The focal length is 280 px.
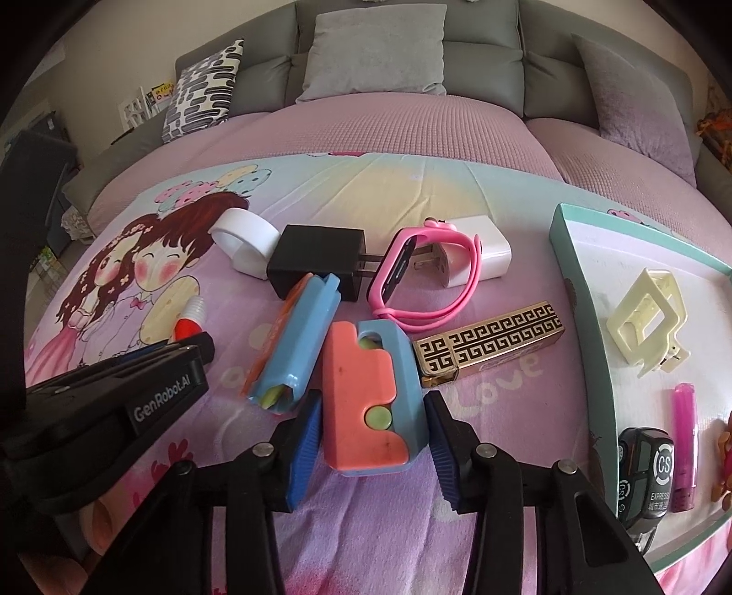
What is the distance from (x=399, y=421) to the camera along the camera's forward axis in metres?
0.103

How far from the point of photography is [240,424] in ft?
0.414

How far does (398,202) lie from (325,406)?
0.174m

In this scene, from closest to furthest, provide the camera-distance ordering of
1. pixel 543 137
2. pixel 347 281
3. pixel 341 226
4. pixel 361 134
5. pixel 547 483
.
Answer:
pixel 547 483
pixel 347 281
pixel 341 226
pixel 361 134
pixel 543 137

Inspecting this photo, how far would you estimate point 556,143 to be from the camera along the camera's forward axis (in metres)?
0.392

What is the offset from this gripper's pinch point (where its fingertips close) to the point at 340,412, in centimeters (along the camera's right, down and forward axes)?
(-1.3, -0.2, -2.3)

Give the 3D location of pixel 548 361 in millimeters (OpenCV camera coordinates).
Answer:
(94, 20, 127)

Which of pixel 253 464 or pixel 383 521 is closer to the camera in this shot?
pixel 253 464

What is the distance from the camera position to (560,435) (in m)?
0.105

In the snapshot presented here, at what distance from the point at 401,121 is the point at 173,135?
3.257 ft

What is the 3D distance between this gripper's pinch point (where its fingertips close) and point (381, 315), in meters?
0.043

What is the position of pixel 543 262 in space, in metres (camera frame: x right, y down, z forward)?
(0.119, -0.042, 0.166)

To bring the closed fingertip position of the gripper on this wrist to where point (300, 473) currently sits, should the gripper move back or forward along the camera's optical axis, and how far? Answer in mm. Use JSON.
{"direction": "back", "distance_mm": 53}

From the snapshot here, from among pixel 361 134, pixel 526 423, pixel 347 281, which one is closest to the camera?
pixel 526 423

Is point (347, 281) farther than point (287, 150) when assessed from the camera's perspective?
No

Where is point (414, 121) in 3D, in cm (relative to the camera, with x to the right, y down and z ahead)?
(7.1, -33.1, 37.1)

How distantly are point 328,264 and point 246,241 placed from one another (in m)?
0.055

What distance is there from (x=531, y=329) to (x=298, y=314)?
0.371 ft

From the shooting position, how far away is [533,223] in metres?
0.189

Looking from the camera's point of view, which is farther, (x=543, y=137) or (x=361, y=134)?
(x=543, y=137)

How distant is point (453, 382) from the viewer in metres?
0.130

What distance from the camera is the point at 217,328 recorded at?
0.163 meters

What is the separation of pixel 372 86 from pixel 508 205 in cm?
60.5

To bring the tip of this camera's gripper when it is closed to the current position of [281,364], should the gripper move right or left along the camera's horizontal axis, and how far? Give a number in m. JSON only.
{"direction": "left", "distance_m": 0.039}

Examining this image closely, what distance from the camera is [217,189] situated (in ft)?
0.914

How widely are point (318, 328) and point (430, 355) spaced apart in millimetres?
52

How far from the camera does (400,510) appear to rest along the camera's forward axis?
9.9 centimetres
